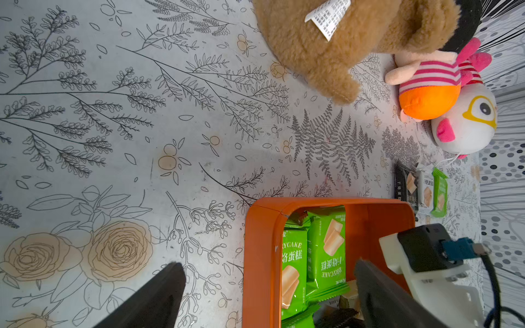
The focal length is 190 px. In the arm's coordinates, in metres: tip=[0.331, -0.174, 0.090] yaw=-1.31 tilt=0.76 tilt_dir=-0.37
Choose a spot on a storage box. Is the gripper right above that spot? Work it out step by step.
Storage box: at (378, 217)
Spot straight below the gripper: (221, 235)
Error right in the picture ≈ 0.205 m
Error up in the picture ≈ 0.002 m
Picture right, in the arm's axes = (cos(yaw), sin(yaw)) = (cos(-1.31), sin(-1.31)) = (0.258, -0.966)
Picture up, in the arm's axes = (-sin(yaw), cos(yaw)) = (0.966, 0.258)
Move = error right · picture right + error up · picture up = 0.205 · (0.258, -0.966) + 0.002 · (0.966, 0.258) = (0.055, -0.198) m
Target = tip + move = (0.331, -0.174) + (0.055, -0.198) = (0.386, -0.372) m
Length of the move = √(0.055² + (-0.198)²) = 0.205 m
Lined up (within 0.02 m)? 0.205 ≥ 0.02, so no
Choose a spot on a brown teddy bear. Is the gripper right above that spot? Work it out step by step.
Brown teddy bear: at (296, 41)
Spot straight below the gripper: (221, 235)
Error right in the picture ≈ 0.048 m
Error up in the picture ≈ 0.160 m
Picture right, in the arm's axes = (cos(yaw), sin(yaw)) = (cos(-1.31), sin(-1.31)) = (0.258, -0.966)
Picture up, in the arm's axes = (-sin(yaw), cos(yaw)) = (0.966, 0.258)
Move = error right · picture right + error up · picture up = 0.048 · (0.258, -0.966) + 0.160 · (0.966, 0.258) = (0.167, -0.005) m
Target = tip + move = (0.331, -0.174) + (0.167, -0.005) = (0.498, -0.179) m
Length of the move = √(0.167² + (-0.005)²) = 0.167 m
Lined up (within 0.02 m)? 0.167 ≥ 0.02, so no
